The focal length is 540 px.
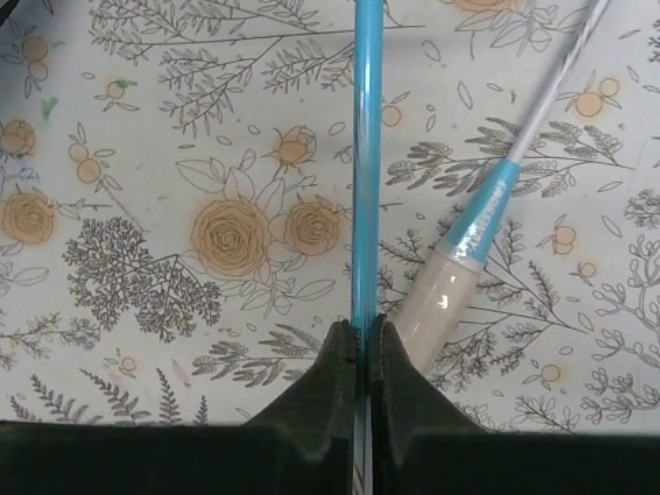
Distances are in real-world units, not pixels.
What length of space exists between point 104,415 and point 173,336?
0.210 feet

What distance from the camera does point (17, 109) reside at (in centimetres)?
27.5

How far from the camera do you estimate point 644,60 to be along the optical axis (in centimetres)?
22.6

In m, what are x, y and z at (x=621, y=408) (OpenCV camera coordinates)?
(0.146, 0.081, 0.255)

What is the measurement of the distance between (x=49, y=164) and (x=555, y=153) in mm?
245

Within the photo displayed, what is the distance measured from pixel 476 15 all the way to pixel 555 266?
12.0cm

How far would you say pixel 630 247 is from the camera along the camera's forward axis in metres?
0.24

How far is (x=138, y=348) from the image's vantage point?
0.946ft

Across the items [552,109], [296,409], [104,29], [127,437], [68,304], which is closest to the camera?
[127,437]

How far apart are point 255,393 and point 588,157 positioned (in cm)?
20.1

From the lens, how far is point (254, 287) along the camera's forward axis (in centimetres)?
27.3

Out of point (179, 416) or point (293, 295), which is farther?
point (179, 416)

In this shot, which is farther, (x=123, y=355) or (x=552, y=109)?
(x=123, y=355)

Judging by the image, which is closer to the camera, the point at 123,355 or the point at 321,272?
the point at 321,272

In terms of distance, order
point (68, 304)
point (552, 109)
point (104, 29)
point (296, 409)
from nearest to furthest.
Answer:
point (296, 409), point (552, 109), point (104, 29), point (68, 304)

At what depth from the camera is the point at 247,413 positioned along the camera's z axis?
0.29 m

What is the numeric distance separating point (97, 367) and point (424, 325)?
17.9 centimetres

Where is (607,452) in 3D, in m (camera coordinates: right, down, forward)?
(0.017, 0.013, 0.031)

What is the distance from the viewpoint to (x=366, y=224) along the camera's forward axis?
0.445ft

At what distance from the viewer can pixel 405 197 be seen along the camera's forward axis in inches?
9.96

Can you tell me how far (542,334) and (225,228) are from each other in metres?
0.16

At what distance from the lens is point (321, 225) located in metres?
0.26

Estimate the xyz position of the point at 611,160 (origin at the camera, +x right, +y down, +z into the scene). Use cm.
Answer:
(12.8, -4.0, 23.6)
